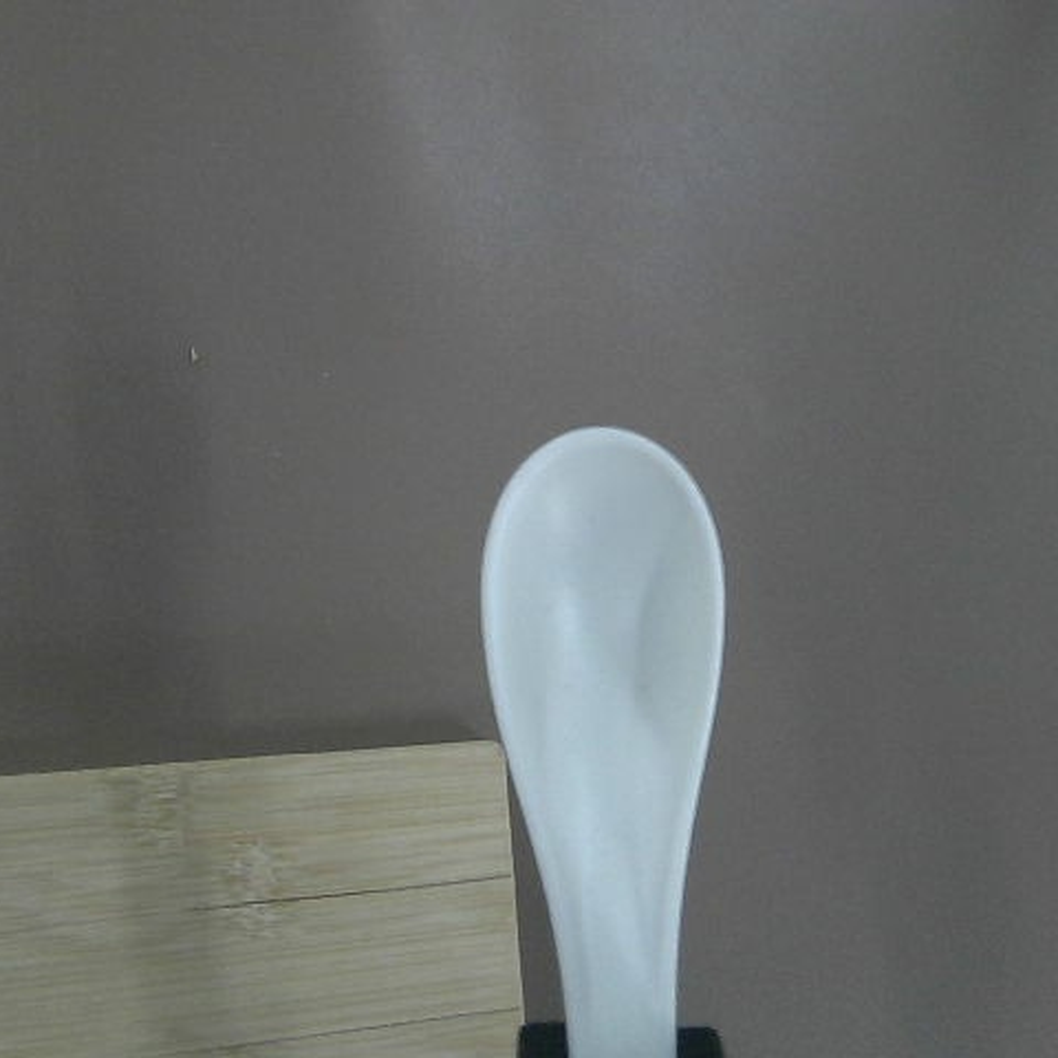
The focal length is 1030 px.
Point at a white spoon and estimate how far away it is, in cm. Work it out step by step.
Position in the image: (602, 563)
Endpoints: (505, 742), (706, 742)
Size in pixels = 706 - 505 = 201 px
Real size: about 3.1 cm
Depth = focal length * real size / size in pixels = 1030 * 3.1 / 201 = 15.9 cm
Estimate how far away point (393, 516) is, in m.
0.282
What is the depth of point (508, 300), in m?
0.304
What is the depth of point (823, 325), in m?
0.327
